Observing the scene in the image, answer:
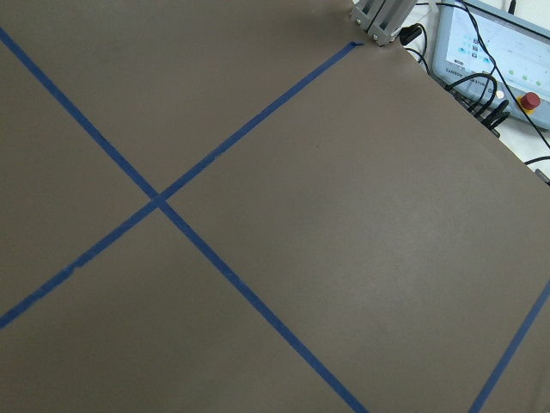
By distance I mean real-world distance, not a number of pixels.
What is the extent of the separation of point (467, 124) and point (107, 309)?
0.50 metres

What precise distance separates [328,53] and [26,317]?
46.2 centimetres

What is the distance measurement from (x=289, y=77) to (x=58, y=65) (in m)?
0.27

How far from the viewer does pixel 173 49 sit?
486 mm

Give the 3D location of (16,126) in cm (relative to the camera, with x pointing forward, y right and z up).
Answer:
(41.4, -27.1, 8.2)

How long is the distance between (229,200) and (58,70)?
241mm

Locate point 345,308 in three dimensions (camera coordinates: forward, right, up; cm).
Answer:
(42.6, 7.4, -11.1)

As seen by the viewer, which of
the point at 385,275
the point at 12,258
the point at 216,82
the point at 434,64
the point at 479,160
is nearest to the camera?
the point at 12,258

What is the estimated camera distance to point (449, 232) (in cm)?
48.5

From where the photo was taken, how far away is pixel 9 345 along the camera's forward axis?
349mm

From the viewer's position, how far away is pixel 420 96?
546 mm

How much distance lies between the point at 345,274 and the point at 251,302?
110 millimetres

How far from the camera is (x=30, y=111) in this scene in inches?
16.66

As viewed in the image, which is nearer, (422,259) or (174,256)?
(174,256)

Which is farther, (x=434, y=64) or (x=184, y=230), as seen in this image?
(x=434, y=64)

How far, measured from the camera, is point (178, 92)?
1.537 ft

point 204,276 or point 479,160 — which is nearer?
point 204,276

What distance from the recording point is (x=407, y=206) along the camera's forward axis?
1.593 feet

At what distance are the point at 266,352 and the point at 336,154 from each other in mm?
243

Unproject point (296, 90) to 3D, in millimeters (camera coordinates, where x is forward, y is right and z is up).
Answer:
(506, 27, 145)

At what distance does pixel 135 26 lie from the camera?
1.594ft

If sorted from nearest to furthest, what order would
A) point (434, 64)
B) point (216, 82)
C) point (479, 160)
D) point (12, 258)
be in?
point (12, 258) → point (216, 82) → point (479, 160) → point (434, 64)

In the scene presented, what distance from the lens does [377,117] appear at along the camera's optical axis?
51.9 cm
